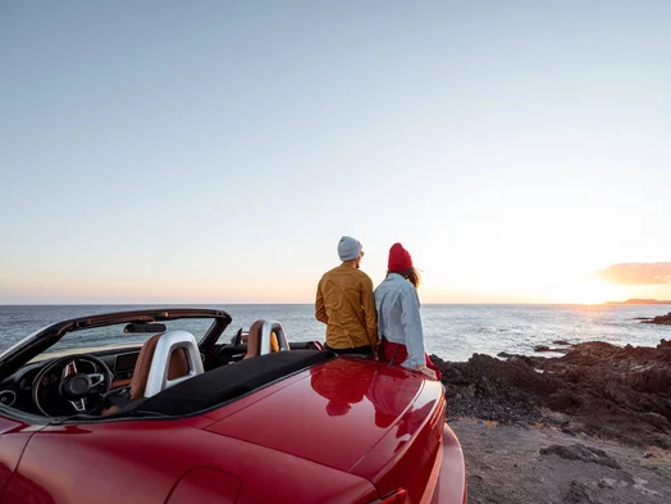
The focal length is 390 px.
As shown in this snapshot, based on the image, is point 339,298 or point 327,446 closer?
point 327,446

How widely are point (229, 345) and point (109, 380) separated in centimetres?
131

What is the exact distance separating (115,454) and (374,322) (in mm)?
2738

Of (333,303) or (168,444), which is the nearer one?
(168,444)

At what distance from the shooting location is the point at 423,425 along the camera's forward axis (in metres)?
1.52

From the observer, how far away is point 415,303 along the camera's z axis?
3.66m

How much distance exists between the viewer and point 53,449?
1580 mm

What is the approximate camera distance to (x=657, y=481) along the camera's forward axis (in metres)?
3.61

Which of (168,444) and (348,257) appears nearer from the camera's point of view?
(168,444)

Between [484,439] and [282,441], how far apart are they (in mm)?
4564

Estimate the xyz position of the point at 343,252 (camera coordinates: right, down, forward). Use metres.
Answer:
(0.09, 0.01, 3.94)

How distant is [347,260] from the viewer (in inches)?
155

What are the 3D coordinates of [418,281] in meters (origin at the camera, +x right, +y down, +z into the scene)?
(0.85, 0.31, 3.92)

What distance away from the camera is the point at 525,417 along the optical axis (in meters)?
5.95

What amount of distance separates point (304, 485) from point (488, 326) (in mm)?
48964

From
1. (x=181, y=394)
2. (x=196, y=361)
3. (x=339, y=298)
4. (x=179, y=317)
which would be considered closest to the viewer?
(x=181, y=394)

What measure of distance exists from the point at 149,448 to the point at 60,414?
1917 mm

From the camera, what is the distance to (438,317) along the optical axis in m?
67.2

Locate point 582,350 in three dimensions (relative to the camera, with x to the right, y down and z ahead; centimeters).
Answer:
(1295, 523, 1982)

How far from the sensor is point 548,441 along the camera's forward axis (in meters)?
4.78

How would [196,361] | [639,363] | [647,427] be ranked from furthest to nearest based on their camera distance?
[639,363] > [647,427] > [196,361]

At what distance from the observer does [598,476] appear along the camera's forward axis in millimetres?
3644

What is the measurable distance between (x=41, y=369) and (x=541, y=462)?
4597mm
